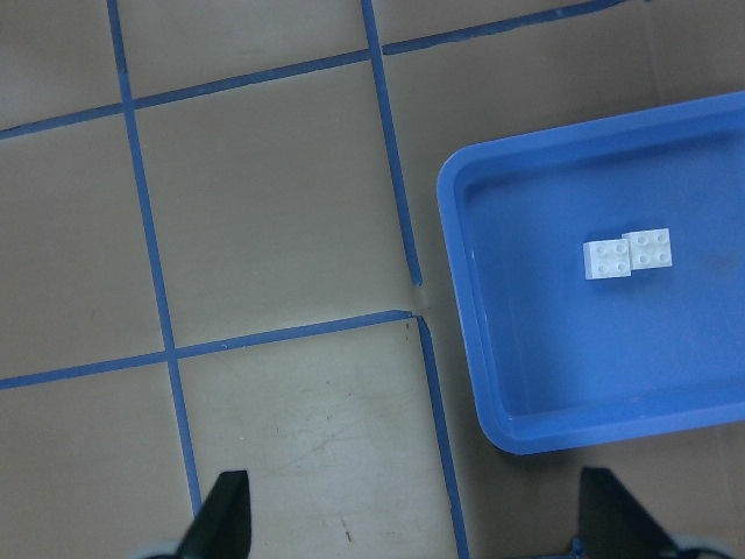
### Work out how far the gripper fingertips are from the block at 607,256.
Around 36.1 cm.

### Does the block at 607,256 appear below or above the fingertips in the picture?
Above.

